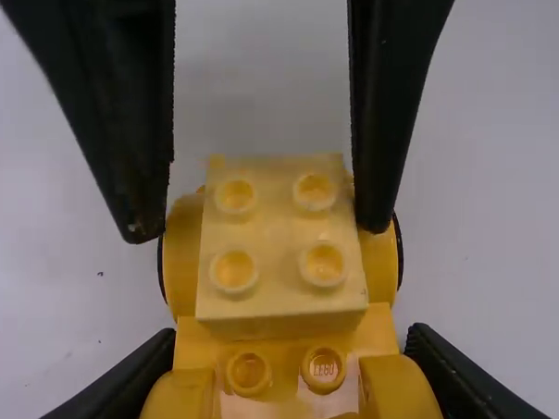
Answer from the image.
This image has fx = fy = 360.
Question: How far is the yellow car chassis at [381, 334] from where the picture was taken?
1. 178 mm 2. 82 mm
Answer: 2.

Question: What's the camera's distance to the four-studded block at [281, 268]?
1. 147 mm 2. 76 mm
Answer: 2.

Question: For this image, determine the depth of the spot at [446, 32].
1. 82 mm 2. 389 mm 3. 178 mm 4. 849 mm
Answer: 3.

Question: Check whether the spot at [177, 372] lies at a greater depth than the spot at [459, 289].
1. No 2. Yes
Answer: 1.

